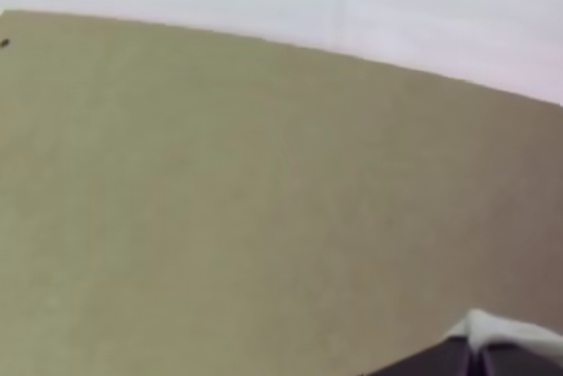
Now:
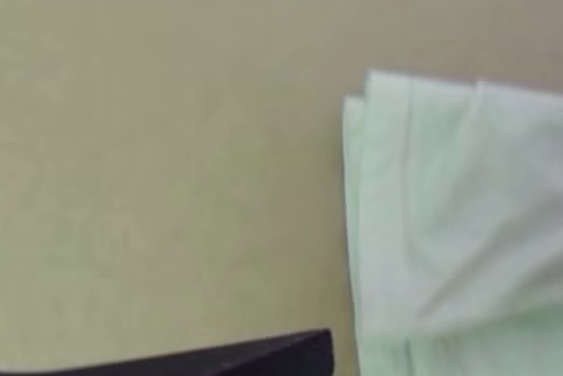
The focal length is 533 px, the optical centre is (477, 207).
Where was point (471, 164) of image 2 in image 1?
out of view
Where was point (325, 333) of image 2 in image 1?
on the gripper
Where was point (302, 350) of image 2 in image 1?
on the gripper
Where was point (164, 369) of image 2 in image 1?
on the gripper
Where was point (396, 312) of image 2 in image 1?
out of view
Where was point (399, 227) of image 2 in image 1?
out of view
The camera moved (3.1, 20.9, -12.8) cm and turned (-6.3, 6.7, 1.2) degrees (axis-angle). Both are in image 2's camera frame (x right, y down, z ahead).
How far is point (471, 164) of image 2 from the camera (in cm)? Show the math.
Match in image 1: out of view, so can't triangulate
Depth by eye ~ 26.6 cm
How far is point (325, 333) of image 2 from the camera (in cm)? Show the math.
Match in image 1: it moves with the camera, so can't triangulate
Depth by eye ~ 10.0 cm
